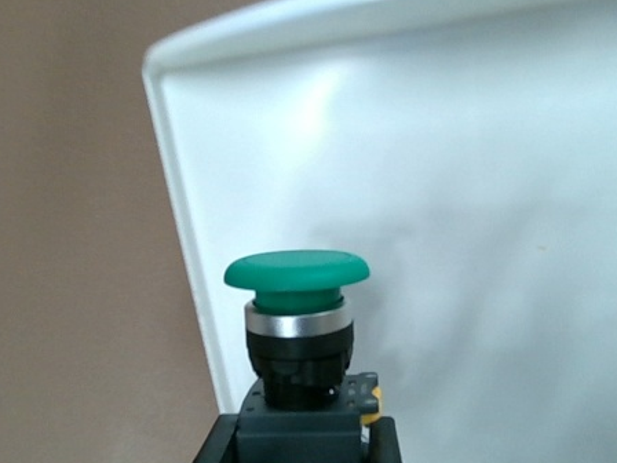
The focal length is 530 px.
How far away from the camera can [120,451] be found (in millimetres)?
348

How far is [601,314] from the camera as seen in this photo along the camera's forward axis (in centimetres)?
21.7

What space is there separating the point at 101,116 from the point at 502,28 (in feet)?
0.68

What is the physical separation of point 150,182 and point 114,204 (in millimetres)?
26

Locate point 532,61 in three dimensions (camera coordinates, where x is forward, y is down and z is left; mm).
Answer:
(204, -66, -87)

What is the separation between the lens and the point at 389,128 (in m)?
0.22

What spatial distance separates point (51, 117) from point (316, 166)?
16.0 cm

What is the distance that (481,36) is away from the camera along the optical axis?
8.14 inches

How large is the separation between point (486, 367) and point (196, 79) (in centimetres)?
18.5

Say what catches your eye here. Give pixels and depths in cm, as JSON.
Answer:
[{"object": "green cap", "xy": [299, 276], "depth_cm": 13.7}]

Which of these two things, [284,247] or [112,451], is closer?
[284,247]

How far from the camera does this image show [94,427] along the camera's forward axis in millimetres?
348

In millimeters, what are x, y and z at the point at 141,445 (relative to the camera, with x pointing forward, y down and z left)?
(344, 138, 108)

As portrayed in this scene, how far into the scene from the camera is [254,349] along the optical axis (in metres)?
0.14

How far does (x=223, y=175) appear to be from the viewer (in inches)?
9.85

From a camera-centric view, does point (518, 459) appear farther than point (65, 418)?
No

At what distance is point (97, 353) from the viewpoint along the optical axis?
13.08 inches

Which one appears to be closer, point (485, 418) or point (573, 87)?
point (573, 87)
